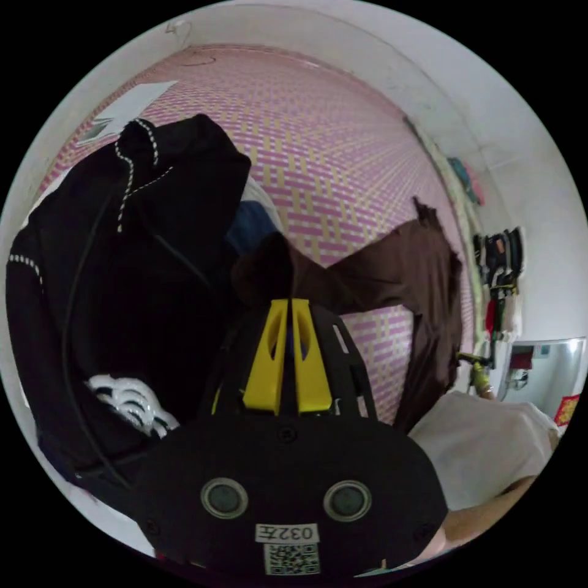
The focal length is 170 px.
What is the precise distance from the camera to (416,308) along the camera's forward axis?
1.427 ft

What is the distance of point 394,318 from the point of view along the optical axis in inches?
15.71

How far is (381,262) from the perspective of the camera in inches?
15.07

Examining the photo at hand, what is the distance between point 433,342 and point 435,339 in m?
0.015

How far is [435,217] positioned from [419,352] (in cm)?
60.4

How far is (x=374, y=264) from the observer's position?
0.372 m

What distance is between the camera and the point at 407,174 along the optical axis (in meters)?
0.551

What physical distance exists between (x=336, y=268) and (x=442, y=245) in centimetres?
65.9

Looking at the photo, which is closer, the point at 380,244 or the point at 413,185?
the point at 380,244

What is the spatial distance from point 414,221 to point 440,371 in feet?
1.850

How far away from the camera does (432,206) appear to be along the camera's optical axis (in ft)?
2.071

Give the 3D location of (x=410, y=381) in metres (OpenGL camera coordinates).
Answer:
(0.347, -0.245, -0.422)

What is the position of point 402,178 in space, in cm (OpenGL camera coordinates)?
(43.6, 50.0, -52.0)

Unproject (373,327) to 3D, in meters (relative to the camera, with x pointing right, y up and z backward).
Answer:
(0.176, -0.061, -0.363)

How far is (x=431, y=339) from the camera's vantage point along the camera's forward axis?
1.519 feet

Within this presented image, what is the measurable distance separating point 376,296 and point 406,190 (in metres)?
0.529

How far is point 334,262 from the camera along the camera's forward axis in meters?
0.341

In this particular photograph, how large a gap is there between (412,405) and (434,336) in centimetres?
24.0

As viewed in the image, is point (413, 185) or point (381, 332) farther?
point (413, 185)

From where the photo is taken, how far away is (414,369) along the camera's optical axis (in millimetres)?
429
